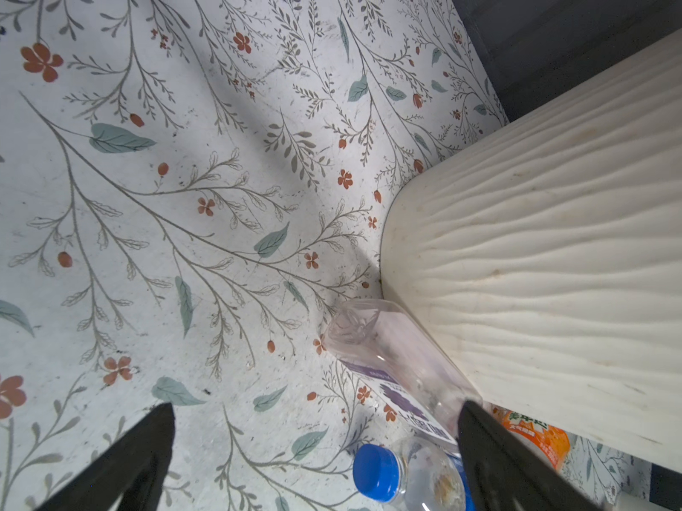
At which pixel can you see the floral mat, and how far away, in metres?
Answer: (x=82, y=222), 0.146m
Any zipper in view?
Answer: No.
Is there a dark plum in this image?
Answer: No.
